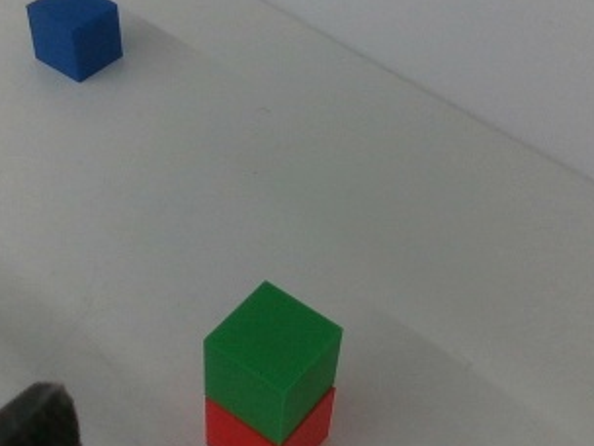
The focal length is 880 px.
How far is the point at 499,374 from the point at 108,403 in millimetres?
240

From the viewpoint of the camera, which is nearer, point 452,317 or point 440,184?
point 452,317

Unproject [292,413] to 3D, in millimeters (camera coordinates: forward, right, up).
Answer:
(432, -2, -93)

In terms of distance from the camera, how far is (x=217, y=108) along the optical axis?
0.711 meters

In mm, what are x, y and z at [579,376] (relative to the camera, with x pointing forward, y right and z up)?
(561, 178, -97)

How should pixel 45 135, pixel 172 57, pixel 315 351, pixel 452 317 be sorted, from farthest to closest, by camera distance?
pixel 172 57, pixel 45 135, pixel 452 317, pixel 315 351

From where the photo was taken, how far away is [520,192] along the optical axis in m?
0.676

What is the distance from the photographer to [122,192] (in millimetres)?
634

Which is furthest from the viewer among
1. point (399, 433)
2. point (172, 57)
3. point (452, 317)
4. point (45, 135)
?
point (172, 57)

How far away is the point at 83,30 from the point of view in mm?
687

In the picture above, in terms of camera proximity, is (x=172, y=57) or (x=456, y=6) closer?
(x=456, y=6)

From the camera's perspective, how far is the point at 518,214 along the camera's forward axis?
65.9 centimetres

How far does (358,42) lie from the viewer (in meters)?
0.778

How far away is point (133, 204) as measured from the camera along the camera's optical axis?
0.628 m

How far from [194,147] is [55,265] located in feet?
0.488

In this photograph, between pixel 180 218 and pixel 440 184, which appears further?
pixel 440 184

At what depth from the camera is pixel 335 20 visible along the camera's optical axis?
785mm

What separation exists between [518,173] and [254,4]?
0.299m

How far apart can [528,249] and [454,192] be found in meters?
0.071

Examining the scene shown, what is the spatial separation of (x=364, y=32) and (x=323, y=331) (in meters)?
0.407

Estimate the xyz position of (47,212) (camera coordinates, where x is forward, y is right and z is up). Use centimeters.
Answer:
(61.4, -17.3, 0.8)

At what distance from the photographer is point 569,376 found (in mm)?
560

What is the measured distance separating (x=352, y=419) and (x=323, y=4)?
0.405m
